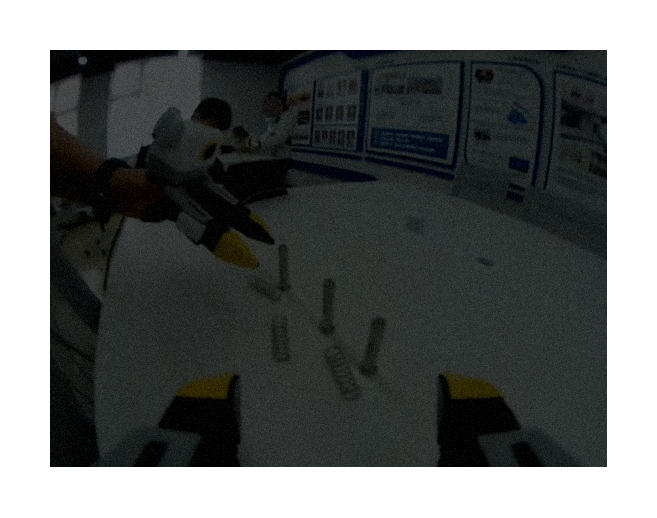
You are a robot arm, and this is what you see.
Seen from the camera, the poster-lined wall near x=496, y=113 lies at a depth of 1.531 m.
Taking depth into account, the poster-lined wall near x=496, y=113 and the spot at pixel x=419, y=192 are 1.423 m apart.
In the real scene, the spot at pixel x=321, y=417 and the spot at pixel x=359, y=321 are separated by 0.124 m, point to point.
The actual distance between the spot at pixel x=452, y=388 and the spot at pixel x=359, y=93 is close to 3.358 m.
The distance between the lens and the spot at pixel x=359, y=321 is 0.274 m.
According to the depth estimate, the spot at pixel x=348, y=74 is 2.728 m from the camera.
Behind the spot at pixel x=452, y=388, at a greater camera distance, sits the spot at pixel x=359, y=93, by 2.622 m.
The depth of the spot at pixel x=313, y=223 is 0.564 m.
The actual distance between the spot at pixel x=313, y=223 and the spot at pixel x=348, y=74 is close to 3.177 m.
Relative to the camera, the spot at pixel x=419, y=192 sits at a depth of 1.019 m.
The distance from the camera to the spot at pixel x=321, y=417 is 0.167 m.
